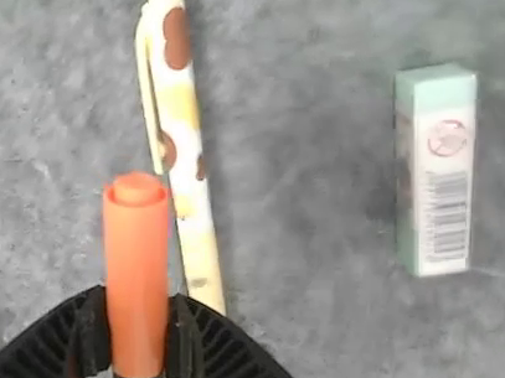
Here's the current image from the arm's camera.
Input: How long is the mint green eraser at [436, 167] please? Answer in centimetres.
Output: 6.2 centimetres.
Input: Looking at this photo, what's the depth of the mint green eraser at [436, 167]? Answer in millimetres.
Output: 156 millimetres.
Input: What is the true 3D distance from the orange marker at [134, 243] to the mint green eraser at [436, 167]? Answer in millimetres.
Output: 94 millimetres.
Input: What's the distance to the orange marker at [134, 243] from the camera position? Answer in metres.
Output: 0.111 metres.
